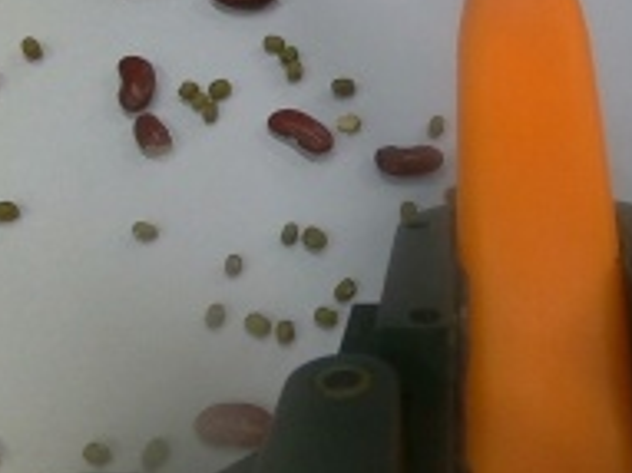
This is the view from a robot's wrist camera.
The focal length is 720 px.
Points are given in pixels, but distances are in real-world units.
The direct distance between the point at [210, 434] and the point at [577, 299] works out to 90 mm.
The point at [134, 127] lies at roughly 183 mm from the camera.
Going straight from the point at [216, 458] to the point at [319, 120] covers 82 mm.
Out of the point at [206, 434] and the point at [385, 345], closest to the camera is the point at [385, 345].
